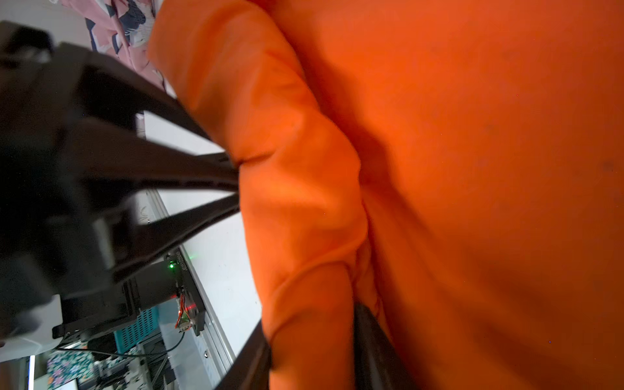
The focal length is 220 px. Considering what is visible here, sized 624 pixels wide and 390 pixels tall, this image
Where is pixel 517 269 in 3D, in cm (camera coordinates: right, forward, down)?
(6.4, 6.8, 2.2)

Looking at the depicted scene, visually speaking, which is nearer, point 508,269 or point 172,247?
point 508,269

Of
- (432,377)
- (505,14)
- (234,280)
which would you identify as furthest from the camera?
(234,280)

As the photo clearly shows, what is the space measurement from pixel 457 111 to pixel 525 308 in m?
0.061

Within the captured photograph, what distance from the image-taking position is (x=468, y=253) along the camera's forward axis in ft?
0.249

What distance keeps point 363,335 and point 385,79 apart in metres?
0.085

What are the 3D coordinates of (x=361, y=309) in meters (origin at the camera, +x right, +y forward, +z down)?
(0.020, 0.088, 0.043)

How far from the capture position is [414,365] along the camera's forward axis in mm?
93

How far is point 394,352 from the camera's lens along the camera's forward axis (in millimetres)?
69

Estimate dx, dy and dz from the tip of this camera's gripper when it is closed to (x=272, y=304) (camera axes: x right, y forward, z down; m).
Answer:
(-0.014, -0.020, -0.015)

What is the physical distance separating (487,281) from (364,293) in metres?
0.043

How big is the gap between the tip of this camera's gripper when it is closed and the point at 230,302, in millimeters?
183

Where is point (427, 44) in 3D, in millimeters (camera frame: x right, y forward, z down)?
(36, 68, -43)

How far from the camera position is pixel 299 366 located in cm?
6.8

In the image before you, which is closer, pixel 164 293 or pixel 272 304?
pixel 272 304

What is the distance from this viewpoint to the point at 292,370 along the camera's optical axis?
0.068m

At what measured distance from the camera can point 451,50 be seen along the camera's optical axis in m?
0.064

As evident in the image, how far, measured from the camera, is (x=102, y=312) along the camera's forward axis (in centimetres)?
30.5

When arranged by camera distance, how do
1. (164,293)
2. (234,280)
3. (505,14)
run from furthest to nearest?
(164,293), (234,280), (505,14)

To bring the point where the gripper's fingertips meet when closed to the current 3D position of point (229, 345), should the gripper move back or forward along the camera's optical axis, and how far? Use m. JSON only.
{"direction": "forward", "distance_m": 0.173}

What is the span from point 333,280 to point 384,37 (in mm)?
81

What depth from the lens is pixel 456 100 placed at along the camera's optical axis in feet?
0.216

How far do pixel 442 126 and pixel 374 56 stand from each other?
3.3 cm

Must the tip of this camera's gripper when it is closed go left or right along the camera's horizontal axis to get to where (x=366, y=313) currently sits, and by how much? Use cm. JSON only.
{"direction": "right", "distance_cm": 2.1}

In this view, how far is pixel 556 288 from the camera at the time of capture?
6.2 cm

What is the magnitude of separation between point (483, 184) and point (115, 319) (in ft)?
1.500

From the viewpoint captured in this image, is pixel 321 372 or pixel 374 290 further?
pixel 374 290
